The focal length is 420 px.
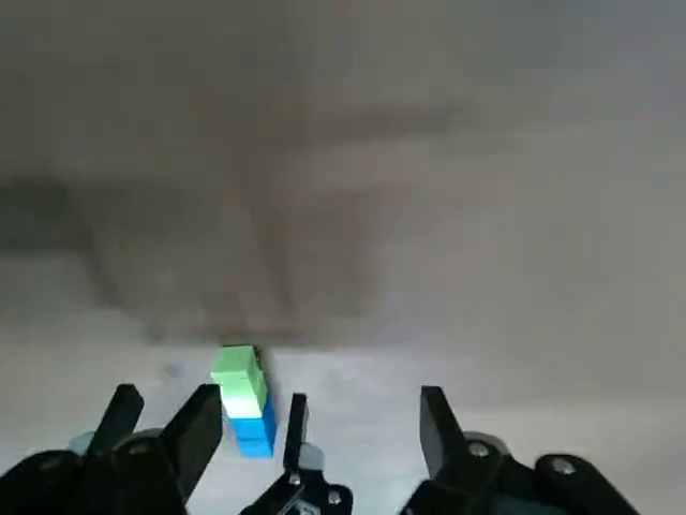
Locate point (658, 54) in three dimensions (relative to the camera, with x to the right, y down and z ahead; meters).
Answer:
(0.110, -0.073, 0.145)

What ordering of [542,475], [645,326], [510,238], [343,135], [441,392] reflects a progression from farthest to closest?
[645,326], [510,238], [343,135], [441,392], [542,475]

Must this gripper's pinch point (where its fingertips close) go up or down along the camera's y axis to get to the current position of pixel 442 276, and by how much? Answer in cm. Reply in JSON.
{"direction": "up", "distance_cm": 4.5}

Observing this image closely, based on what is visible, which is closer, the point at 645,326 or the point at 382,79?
the point at 382,79

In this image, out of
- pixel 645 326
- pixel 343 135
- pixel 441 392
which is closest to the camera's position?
pixel 441 392

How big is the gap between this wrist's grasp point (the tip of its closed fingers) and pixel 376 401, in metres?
0.102

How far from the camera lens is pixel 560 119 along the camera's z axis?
15.7 centimetres

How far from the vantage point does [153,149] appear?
0.553ft

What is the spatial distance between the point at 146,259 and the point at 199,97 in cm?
8.4

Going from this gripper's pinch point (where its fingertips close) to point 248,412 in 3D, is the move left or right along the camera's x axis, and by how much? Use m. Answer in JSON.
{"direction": "left", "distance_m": 0.044}

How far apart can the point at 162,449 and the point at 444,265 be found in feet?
0.454

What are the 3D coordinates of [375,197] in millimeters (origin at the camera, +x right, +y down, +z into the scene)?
(13, -28, 178)

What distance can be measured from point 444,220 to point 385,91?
6.0cm

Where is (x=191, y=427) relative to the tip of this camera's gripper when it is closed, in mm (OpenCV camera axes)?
(-35, -4, -39)

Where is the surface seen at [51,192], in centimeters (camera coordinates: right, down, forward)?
(-12.7, -3.1, 17.9)

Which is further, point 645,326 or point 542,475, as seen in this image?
point 645,326

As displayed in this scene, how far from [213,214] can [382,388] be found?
13.7 cm

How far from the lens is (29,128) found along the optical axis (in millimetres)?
165

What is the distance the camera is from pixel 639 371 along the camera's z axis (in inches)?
8.92

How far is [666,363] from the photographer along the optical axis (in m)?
0.223

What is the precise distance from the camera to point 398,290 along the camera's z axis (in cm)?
20.5

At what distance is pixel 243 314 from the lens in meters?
0.216

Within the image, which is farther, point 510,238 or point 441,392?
point 510,238

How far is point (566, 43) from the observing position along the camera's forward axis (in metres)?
0.144

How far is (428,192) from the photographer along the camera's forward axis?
0.175m

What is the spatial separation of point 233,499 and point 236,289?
0.646 feet

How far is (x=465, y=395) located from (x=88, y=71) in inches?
9.44
